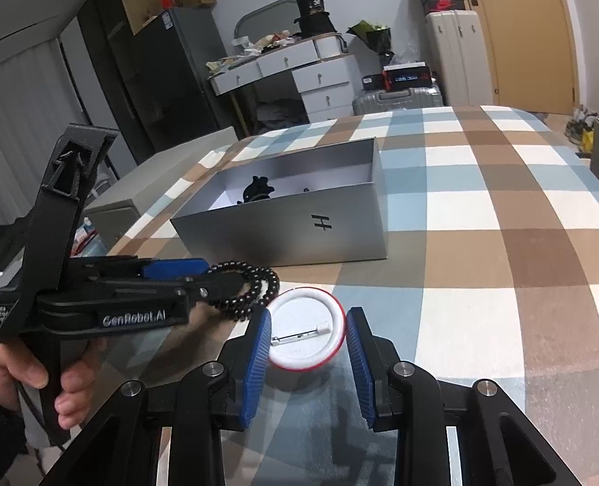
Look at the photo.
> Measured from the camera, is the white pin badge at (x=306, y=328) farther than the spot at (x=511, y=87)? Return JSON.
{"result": false}
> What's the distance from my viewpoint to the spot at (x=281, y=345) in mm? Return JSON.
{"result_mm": 118}
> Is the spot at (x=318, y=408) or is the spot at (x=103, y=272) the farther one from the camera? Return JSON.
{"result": "spot at (x=103, y=272)"}
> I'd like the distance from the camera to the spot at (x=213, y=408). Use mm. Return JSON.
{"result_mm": 65}
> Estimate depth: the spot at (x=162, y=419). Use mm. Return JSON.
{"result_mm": 62}
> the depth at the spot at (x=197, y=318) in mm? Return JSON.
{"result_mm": 216}
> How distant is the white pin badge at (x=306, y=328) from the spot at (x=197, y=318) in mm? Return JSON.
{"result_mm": 131}
